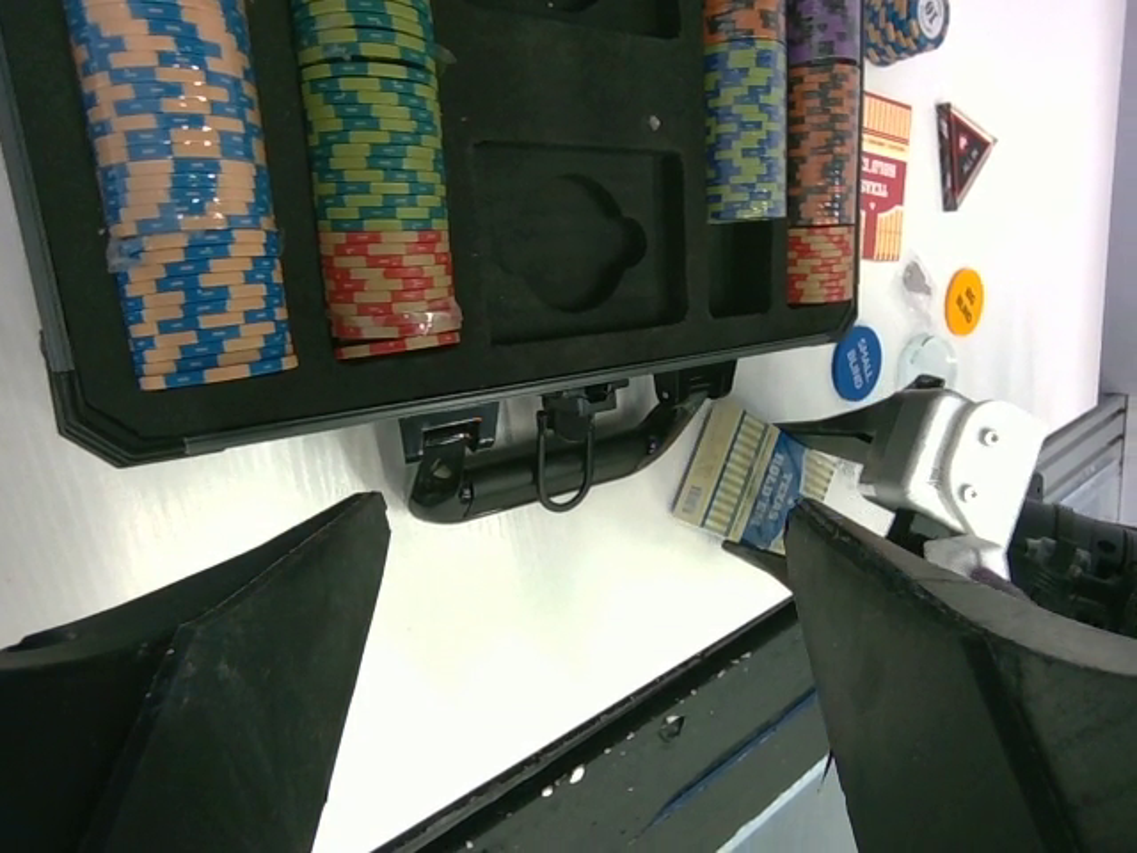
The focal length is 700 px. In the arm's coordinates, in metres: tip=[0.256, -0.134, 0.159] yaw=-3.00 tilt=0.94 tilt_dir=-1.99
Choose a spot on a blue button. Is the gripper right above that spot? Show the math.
Blue button: at (855, 365)
Spot straight below the gripper: (410, 456)
Offset right in the image ≈ 0.312 m
Offset up in the image ≈ 0.023 m
Image right, in the arm's axes = (cos(yaw), sin(yaw)) = (cos(-3.00), sin(-3.00)) = (-0.990, -0.141)
Image up, in the arm's axes = (-sin(yaw), cos(yaw)) = (0.141, -0.990)
Move = offset right × image right + offset up × image up = 0.312 × (-0.990, -0.141) + 0.023 × (0.141, -0.990) = (-0.306, -0.067) m
Target = tip + move = (0.256, -0.134) + (-0.306, -0.067) = (-0.050, -0.201) m
Length of the move = √((-0.306)² + (-0.067)²) = 0.313 m
Lined up (within 0.02 m)? 0.313 ≥ 0.02, so no
